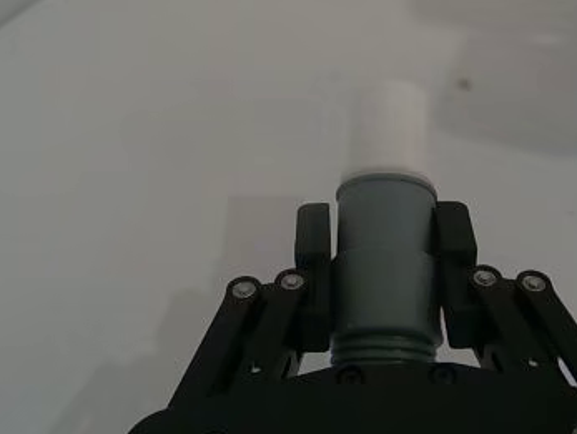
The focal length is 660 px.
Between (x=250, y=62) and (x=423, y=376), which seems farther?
(x=250, y=62)

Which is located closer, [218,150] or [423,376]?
[423,376]

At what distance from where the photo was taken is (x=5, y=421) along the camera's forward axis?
0.502 feet

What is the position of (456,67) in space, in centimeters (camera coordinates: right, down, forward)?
(5.5, -4.9, 20.7)

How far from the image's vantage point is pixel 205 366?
12.1 centimetres

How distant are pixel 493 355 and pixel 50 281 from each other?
0.346ft

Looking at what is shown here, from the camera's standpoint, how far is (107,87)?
0.19m

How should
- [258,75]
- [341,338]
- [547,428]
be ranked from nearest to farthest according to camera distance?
[547,428] → [341,338] → [258,75]

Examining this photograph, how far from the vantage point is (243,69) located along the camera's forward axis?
0.20 metres

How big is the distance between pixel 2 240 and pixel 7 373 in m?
0.03

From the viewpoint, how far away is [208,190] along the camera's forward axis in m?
0.18

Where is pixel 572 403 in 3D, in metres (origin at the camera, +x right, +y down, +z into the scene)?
(0.043, 0.028, 0.098)

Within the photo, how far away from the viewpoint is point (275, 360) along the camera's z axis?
0.12 meters

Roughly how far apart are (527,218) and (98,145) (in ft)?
0.40

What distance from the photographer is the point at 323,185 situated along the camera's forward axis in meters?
0.18

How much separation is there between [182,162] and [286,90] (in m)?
0.04

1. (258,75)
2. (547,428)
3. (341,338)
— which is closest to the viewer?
(547,428)

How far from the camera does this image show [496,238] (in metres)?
0.18

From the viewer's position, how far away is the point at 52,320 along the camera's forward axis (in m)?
0.16

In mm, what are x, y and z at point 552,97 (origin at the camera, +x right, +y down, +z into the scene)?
(87, -39, 204)

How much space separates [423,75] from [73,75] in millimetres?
106

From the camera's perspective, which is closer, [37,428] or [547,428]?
[547,428]

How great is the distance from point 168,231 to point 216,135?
3.2 cm
